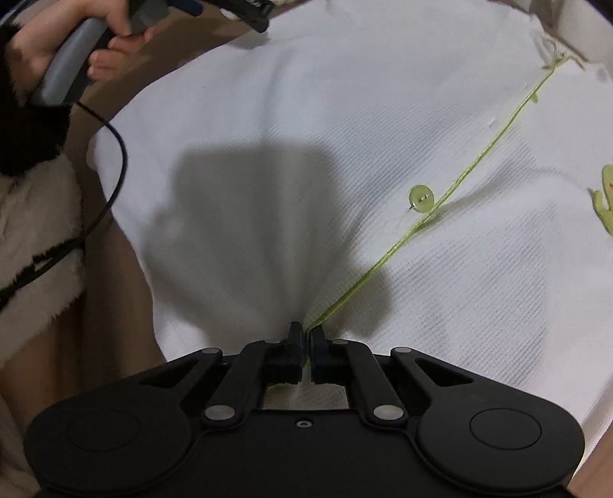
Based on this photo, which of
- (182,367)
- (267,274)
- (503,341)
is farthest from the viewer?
(267,274)

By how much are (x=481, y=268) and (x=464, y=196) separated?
0.158ft

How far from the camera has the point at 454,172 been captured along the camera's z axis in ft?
0.496

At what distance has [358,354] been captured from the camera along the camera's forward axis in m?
0.090

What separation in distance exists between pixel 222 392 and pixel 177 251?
135mm

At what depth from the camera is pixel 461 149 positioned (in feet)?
0.505

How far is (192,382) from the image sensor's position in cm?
6.8

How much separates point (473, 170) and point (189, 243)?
0.189 metres

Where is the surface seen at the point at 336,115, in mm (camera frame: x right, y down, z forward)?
(25, -102, 176)

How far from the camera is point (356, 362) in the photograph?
0.275 feet

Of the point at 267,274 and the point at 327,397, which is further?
the point at 267,274

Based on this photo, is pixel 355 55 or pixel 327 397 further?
pixel 355 55

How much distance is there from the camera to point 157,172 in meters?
0.195

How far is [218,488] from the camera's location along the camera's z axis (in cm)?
3.5

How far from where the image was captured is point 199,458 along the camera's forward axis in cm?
4.1

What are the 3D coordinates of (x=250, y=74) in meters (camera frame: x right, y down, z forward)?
(-0.042, -0.163, 0.203)

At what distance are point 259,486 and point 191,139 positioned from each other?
22.1 centimetres
